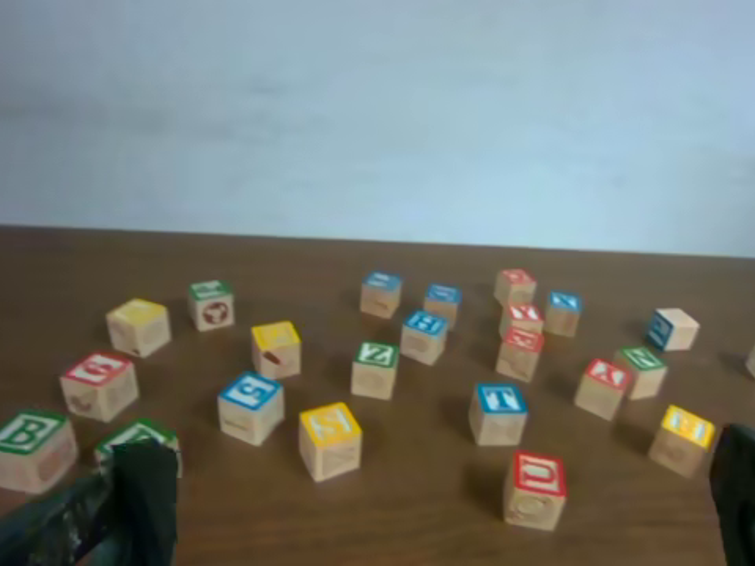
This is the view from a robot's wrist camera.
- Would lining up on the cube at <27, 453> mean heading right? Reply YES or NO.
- NO
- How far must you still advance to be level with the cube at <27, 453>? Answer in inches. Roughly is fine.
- 5 inches
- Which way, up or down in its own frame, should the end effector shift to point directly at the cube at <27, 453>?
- down
